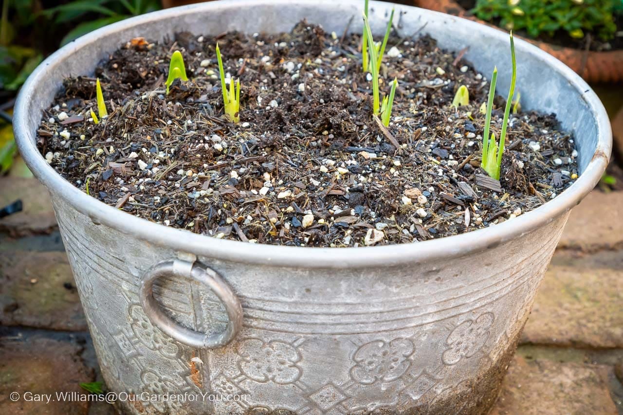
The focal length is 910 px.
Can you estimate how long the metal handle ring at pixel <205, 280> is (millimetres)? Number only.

64

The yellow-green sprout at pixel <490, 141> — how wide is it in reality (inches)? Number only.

0.6

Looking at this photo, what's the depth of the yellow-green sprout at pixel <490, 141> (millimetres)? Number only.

606

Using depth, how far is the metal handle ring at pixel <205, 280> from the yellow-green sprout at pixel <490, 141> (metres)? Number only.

0.219

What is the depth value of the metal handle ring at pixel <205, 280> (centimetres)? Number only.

51.3

